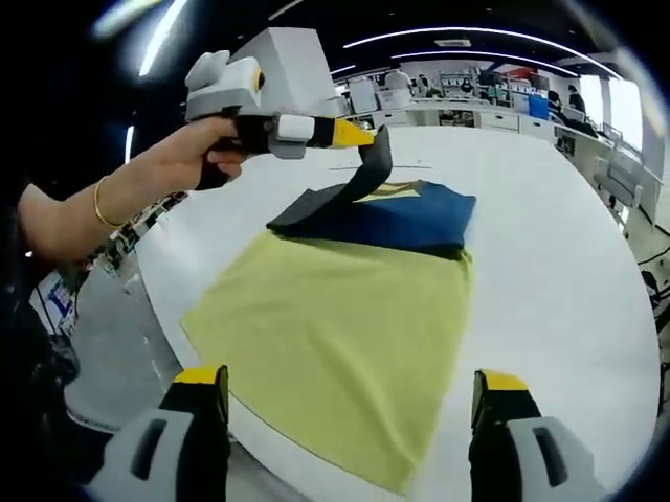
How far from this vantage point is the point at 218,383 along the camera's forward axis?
79 mm

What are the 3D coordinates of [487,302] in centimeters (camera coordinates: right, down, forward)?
(13.5, 3.3, 17.9)

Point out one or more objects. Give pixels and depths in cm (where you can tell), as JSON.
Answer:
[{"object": "dark sleeve", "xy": [369, 174]}, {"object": "T-shirt", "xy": [356, 304], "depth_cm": 22.3}, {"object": "white table", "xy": [565, 272]}]

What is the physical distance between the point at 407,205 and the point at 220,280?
0.33 m

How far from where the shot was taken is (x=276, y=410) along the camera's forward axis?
0.16 metres

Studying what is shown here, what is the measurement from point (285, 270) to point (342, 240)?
91 mm

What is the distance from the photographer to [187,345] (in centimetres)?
23.8

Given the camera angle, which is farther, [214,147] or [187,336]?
[187,336]

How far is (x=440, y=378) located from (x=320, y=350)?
0.11 meters

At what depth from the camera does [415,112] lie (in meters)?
1.99

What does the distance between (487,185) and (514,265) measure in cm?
21.6

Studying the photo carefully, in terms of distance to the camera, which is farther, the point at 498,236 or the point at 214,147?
the point at 498,236

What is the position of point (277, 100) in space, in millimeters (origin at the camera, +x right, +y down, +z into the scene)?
(-881, -2172, 2153)

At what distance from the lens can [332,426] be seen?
0.457 ft

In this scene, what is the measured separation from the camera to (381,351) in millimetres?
178

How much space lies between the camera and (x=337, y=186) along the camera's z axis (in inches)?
18.27

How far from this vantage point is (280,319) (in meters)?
0.23

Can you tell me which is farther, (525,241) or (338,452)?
(525,241)
